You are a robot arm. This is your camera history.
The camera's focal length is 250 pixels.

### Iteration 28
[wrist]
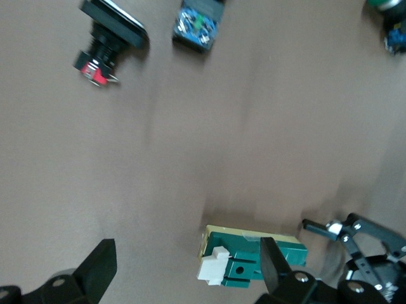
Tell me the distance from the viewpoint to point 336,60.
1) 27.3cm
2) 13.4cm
1)
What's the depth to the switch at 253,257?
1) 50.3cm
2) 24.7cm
2)
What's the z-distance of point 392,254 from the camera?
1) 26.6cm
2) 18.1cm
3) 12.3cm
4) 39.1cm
1)

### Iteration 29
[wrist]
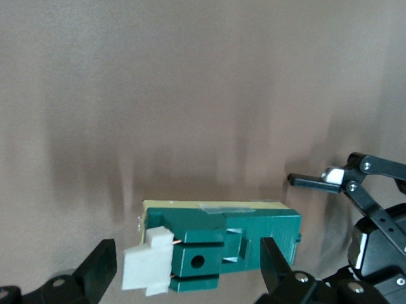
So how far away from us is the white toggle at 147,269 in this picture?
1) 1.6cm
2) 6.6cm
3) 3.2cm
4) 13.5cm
4)
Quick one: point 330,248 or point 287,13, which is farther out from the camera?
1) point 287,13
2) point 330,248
2)
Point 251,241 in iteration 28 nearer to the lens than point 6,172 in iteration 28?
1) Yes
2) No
2)

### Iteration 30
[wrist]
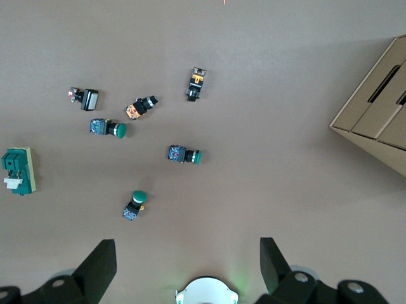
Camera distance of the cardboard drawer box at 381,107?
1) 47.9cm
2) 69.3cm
1)
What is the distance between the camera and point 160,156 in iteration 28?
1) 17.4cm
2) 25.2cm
2)
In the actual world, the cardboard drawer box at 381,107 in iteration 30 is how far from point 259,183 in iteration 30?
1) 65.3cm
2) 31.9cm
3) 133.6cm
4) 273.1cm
2)
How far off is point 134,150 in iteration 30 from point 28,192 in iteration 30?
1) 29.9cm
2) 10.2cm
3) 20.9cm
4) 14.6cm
1)
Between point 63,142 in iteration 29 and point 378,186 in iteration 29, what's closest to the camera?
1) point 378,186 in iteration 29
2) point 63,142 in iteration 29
2)
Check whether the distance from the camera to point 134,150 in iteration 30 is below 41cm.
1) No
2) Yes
1)
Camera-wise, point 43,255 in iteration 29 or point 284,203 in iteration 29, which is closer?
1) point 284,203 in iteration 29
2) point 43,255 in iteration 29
2)
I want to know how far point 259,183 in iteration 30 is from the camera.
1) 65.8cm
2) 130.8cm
1)
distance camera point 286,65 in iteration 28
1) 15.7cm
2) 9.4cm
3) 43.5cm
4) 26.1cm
4)
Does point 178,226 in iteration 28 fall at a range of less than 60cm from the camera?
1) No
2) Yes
2)
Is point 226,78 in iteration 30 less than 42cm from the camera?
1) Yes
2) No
2)
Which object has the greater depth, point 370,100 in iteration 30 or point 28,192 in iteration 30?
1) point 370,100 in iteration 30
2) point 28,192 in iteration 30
2)
